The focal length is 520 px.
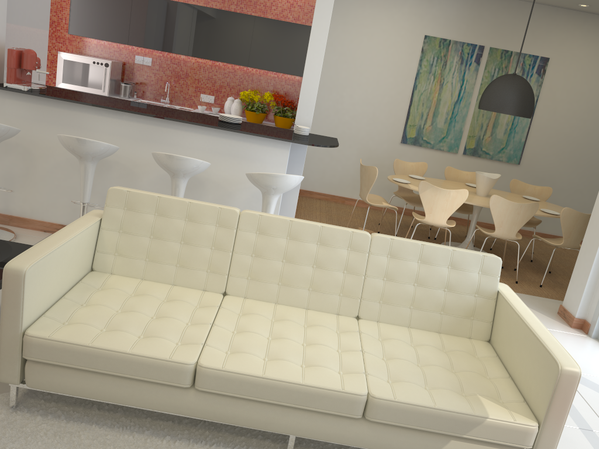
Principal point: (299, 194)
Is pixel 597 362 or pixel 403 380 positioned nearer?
pixel 403 380

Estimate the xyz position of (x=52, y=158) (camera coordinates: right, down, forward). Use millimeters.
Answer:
(-2115, -307, 4443)

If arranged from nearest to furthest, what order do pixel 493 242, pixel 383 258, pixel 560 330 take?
pixel 383 258 → pixel 560 330 → pixel 493 242

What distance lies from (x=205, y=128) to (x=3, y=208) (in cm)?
195

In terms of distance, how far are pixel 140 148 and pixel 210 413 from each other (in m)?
2.64

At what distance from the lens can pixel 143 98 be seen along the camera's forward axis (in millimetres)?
7397

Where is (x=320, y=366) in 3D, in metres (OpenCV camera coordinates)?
(0.10, 0.82, 2.47)

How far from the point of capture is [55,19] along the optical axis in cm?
719

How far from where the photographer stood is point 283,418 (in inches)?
92.4

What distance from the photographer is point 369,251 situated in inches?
119

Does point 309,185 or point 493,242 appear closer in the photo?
point 493,242

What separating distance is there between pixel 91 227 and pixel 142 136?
64.0 inches

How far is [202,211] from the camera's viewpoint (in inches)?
119

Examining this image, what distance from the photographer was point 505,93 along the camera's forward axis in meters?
5.68

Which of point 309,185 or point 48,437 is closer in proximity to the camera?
point 48,437

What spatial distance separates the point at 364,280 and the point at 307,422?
3.02ft

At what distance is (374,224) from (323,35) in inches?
114

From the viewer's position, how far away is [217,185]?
4444mm

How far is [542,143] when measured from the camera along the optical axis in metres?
7.35

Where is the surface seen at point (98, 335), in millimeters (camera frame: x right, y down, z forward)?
(-926, 655, 2387)

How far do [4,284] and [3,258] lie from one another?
87 cm

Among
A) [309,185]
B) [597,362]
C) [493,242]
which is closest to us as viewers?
[597,362]

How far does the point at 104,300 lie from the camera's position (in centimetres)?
270
